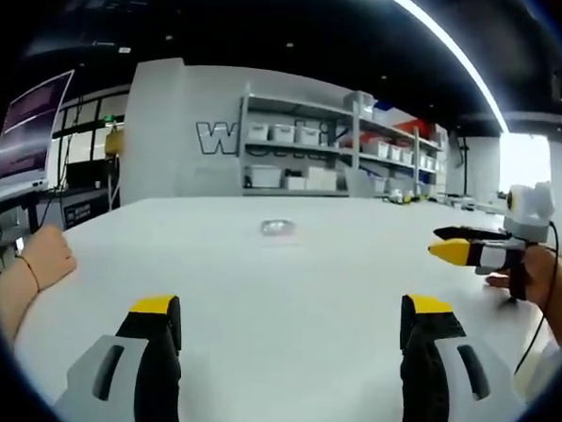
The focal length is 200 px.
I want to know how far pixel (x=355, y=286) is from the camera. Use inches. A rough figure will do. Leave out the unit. 9
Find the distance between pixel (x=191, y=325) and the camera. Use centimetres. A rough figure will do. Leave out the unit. 14
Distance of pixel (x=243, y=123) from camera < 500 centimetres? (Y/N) Y
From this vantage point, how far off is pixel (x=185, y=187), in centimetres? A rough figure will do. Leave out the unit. 120
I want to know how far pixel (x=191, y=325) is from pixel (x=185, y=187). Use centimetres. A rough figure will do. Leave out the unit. 122
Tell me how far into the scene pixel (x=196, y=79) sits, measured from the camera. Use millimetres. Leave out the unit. 2257
